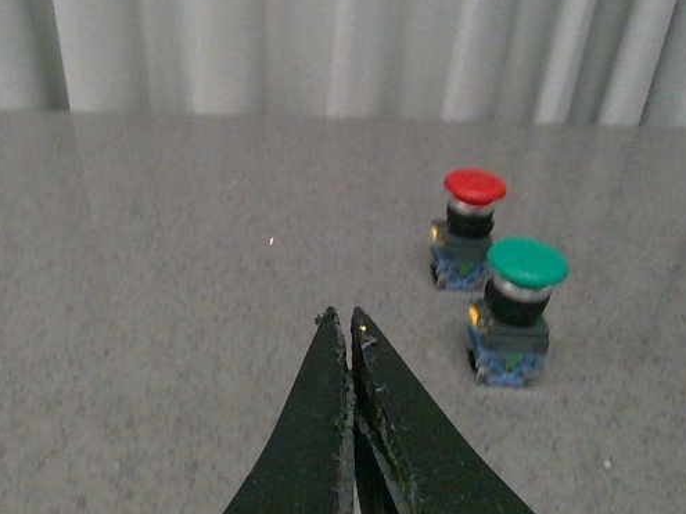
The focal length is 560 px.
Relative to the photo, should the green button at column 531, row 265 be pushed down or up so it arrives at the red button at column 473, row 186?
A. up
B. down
A
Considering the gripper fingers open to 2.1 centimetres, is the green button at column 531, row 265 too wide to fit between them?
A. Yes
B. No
A
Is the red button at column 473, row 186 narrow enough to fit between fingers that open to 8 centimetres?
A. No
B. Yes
B
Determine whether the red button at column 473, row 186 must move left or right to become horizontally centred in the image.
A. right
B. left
B
